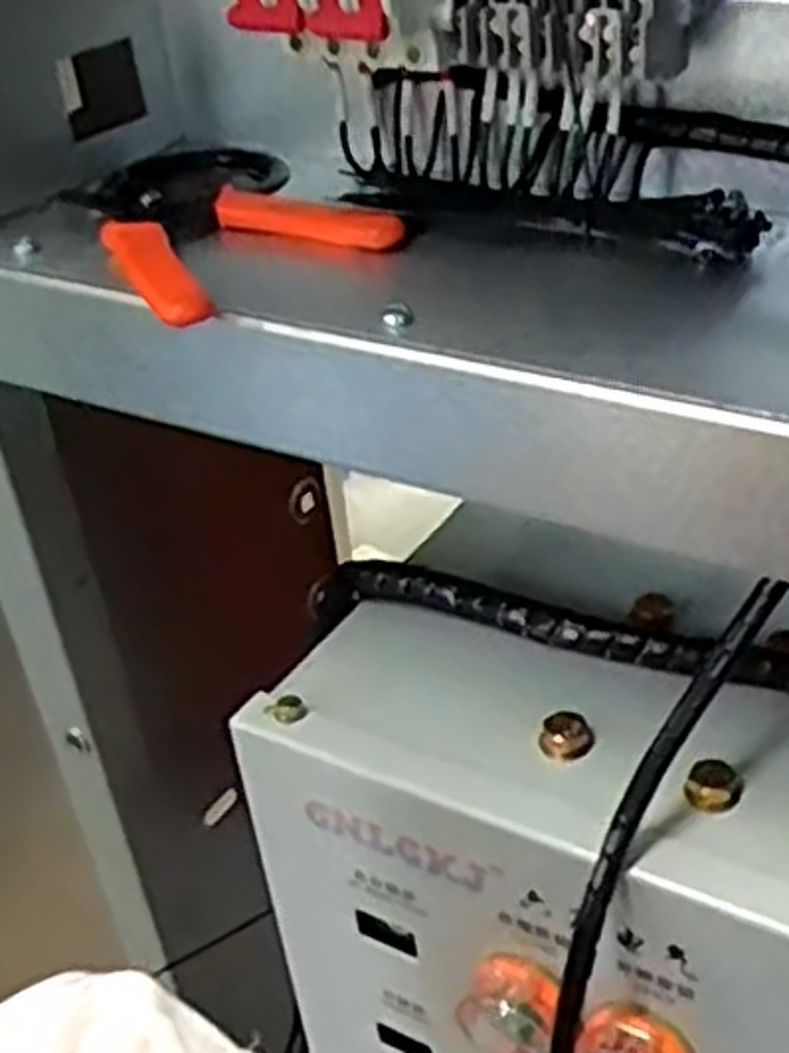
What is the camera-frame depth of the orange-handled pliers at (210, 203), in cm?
48.3
